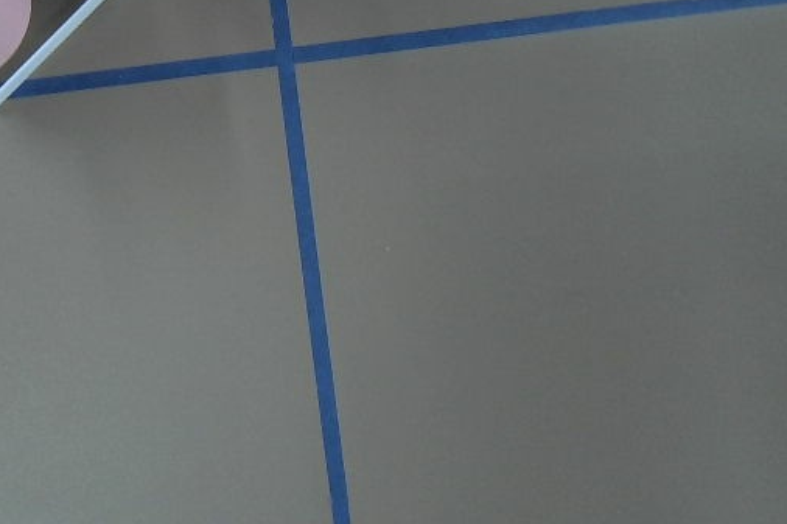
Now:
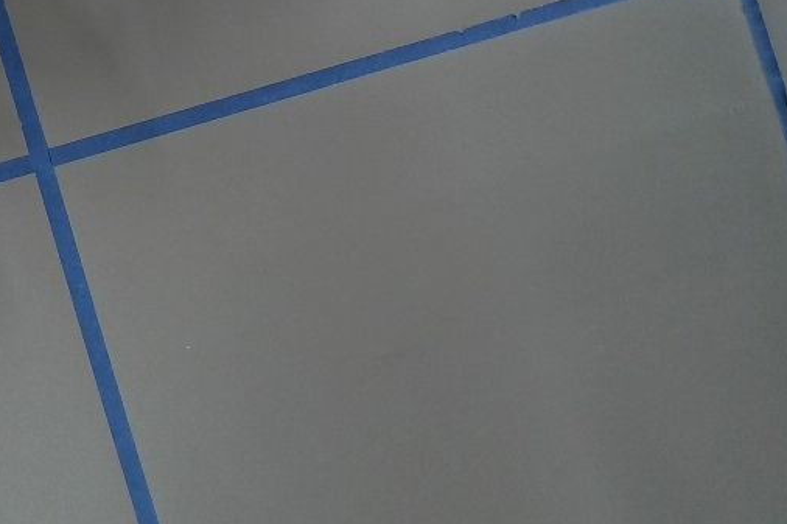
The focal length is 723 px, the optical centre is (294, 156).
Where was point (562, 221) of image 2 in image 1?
[758, 196]
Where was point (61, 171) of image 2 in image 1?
[300, 69]
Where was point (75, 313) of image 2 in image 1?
[292, 198]
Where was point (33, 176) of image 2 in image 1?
[275, 69]
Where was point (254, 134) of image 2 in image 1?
[480, 64]
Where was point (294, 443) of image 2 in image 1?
[468, 353]
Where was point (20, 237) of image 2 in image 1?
[256, 121]
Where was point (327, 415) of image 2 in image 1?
[502, 334]
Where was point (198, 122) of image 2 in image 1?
[430, 44]
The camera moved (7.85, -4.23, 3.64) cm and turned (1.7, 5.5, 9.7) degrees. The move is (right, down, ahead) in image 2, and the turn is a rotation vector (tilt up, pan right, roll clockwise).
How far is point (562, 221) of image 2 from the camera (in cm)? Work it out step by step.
Match in image 1: (758, 196)
Lens distortion: small
With the camera's turn undone = (758, 196) rotated by (-1.7, -5.5, -9.7) degrees = (668, 146)
Shift in x = 668 - 562 = 106 px
Pixels from centre = 668 - 294 = 374 px
Depth = (focal length × move right - pixels from centre × move ahead) / shift = (723 × 7.85 - 374 × 3.64) / 106 = (5675.55 - 1361.36) / 106 = 4314.19 / 106 = 40.7 cm
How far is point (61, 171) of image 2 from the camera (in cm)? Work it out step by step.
Match in image 1: (300, 69)
Lens distortion: small
With the camera's turn undone = (300, 69) rotated by (-1.7, -5.5, -9.7) degrees = (218, 96)
Shift in x = 218 - 61 = 157 px
Pixels from centre = 218 - 294 = -76 px
Depth = (focal length × move right - pixels from centre × move ahead) / shift = (723 × 7.85 - (-76) × 3.64) / 157 = (5675.55 - (-276.64)) / 157 = 5952.19 / 157 = 37.9 cm
